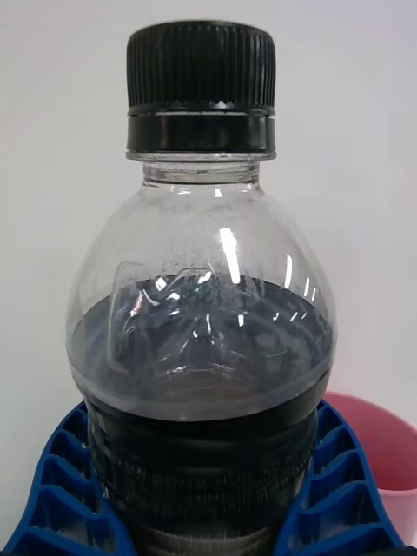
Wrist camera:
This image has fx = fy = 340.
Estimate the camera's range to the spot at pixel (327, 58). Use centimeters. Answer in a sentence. It's roughly 37.3 centimeters from the lens.
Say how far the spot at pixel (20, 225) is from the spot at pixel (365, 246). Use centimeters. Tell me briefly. Roughly 40.0 centimeters.
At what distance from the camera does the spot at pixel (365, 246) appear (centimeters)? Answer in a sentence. Its depth is about 44.9 centimeters.
